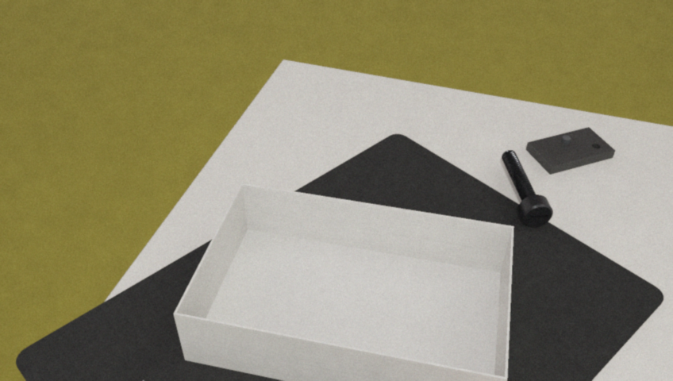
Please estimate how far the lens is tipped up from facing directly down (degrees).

49

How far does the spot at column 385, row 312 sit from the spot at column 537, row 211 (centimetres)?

23.0

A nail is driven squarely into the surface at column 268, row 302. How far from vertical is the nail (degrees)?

0

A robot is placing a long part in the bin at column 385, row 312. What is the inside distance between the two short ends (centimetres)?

30.2

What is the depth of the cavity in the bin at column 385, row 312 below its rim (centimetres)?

7.2

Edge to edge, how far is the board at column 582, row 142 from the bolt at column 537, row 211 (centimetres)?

3.9

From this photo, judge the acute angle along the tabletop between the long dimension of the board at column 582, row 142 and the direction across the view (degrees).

21

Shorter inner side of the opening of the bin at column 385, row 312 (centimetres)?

18.8

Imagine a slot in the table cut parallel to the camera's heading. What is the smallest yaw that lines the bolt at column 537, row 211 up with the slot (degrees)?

6

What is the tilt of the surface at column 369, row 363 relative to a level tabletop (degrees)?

90

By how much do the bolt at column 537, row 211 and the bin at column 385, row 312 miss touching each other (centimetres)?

7.9

